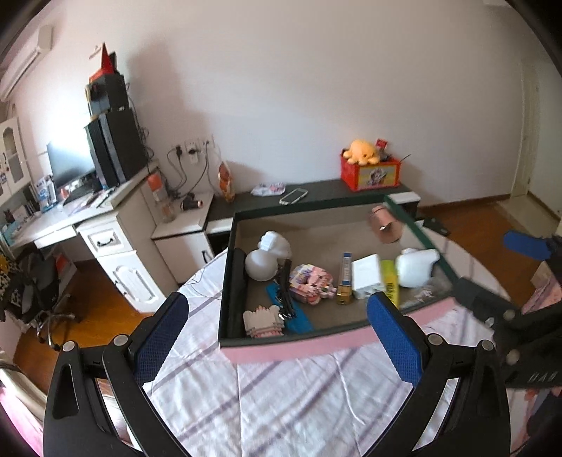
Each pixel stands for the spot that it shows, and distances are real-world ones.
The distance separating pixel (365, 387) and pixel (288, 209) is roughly 29 cm.
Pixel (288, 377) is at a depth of 19 cm.
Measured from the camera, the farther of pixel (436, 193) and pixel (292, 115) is pixel (436, 193).
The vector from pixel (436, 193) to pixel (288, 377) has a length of 191 cm.
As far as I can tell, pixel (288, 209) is 36 cm from the camera.
